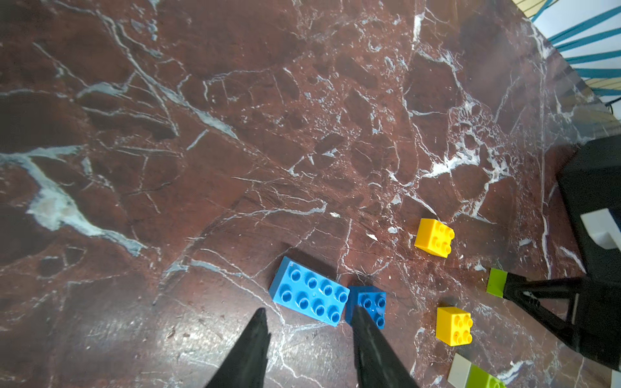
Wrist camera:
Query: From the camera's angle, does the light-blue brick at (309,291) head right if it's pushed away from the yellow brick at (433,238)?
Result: no
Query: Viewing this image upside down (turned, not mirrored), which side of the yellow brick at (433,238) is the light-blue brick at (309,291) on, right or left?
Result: right
